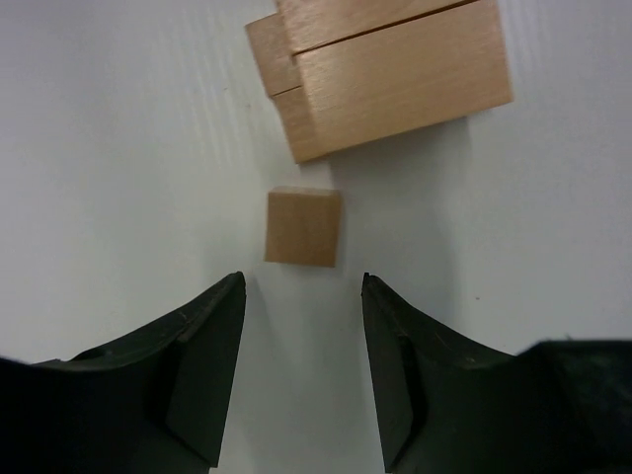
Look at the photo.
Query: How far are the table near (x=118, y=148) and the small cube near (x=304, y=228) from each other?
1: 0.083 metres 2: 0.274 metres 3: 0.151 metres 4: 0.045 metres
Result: 1: 0.083 metres
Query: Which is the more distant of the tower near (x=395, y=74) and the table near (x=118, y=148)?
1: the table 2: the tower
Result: 1: the table
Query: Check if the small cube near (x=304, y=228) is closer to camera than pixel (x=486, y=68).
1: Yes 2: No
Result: 2: No
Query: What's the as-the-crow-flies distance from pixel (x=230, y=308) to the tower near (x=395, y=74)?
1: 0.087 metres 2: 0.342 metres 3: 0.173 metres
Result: 1: 0.087 metres
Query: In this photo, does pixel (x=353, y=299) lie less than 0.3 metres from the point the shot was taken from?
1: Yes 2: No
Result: 1: Yes
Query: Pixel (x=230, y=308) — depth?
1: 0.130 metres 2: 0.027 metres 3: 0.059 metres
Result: 1: 0.130 metres
